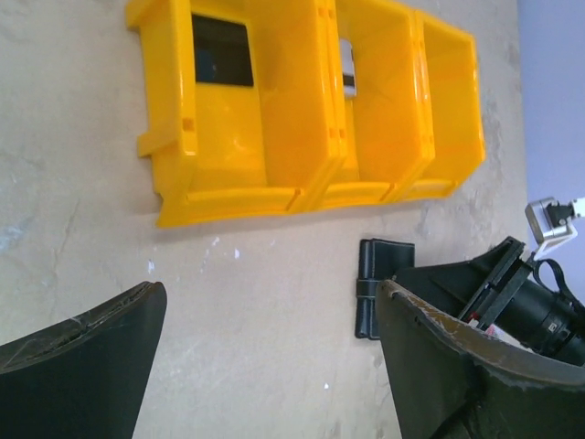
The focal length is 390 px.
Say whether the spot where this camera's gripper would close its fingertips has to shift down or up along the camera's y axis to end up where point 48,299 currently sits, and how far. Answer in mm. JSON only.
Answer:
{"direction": "down", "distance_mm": 22}

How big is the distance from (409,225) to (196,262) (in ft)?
0.915

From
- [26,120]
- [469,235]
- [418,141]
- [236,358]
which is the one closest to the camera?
[26,120]

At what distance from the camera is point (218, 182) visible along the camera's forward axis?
31.1cm

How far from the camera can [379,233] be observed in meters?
0.438

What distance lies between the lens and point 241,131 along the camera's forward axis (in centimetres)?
32.6

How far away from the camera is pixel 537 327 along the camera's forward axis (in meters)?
0.355

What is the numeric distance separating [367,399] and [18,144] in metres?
0.385

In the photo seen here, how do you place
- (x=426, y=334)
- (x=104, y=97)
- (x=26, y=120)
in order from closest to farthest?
(x=426, y=334)
(x=26, y=120)
(x=104, y=97)

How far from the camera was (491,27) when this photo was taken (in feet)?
2.136

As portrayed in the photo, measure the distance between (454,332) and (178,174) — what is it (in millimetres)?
172

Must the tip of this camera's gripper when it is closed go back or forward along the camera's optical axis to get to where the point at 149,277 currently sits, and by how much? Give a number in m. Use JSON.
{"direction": "forward", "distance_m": 0.126}

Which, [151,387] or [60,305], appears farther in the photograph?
[151,387]

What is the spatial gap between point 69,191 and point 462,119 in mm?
398

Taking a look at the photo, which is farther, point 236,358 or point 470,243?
point 470,243

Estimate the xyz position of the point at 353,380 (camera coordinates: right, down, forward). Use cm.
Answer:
(6.2, 16.6, 40.2)

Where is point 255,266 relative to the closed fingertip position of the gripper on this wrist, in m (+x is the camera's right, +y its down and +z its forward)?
(-0.022, 0.013, 0.183)

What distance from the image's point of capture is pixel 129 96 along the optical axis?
0.887ft

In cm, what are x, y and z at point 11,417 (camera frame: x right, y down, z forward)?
(-4.7, 3.3, 6.5)

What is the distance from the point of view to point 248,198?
10.93 inches

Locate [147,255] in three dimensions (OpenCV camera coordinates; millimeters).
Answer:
(-102, 25, 273)

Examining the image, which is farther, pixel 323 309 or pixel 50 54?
pixel 323 309

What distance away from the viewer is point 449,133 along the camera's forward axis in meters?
0.453

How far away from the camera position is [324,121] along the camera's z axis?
0.280 m

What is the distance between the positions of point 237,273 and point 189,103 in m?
0.151

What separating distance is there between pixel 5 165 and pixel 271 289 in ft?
0.689

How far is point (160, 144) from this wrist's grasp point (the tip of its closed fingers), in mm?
134
